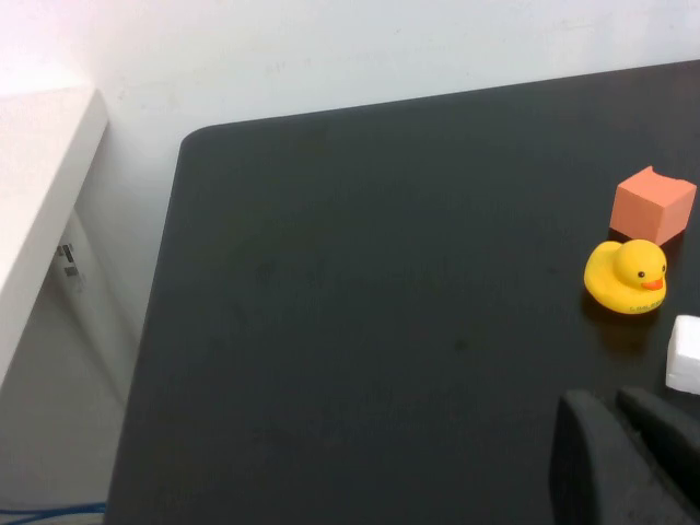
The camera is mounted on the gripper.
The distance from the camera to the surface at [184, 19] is 669 mm.
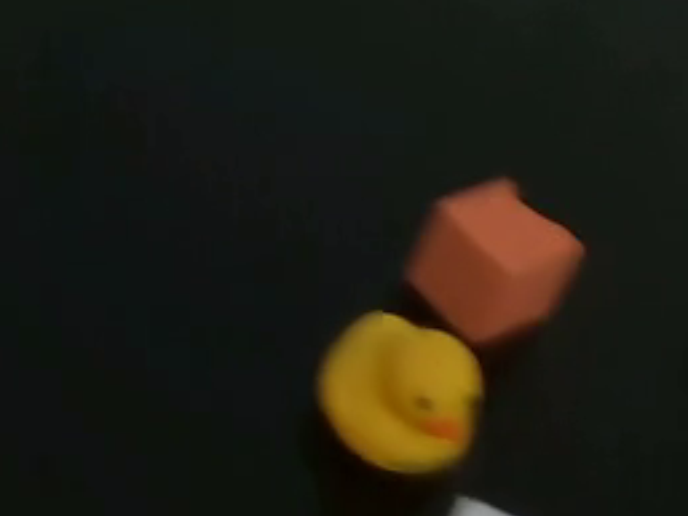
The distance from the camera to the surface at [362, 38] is 726 mm.
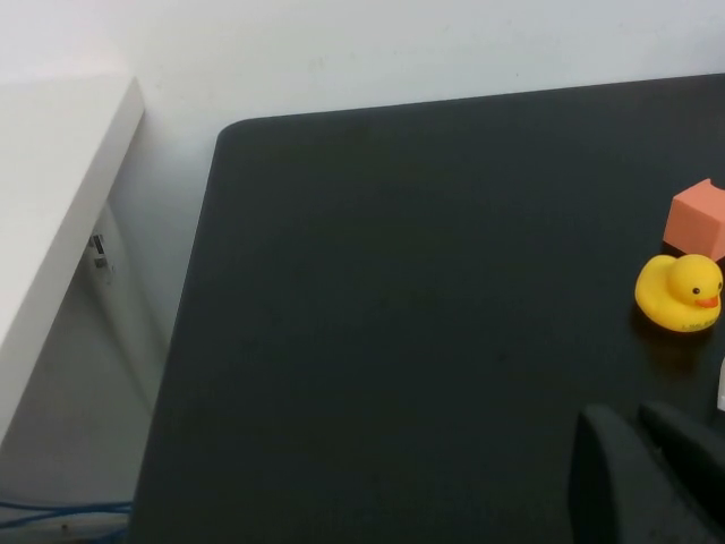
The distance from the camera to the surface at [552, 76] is 720 mm.
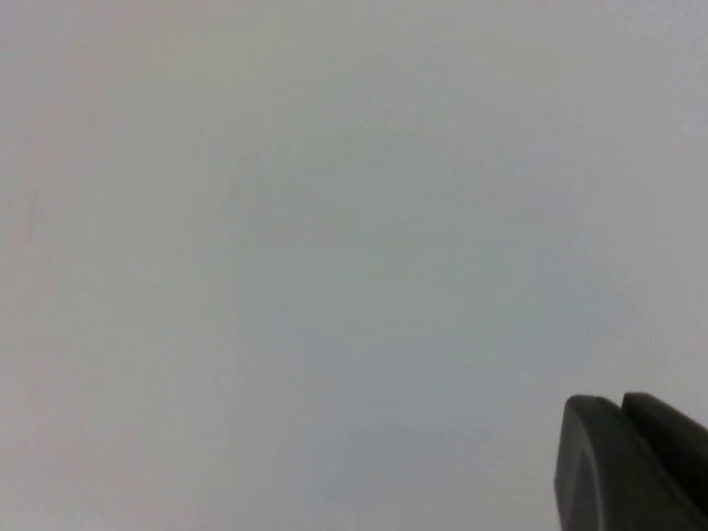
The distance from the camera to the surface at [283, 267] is 363 mm.
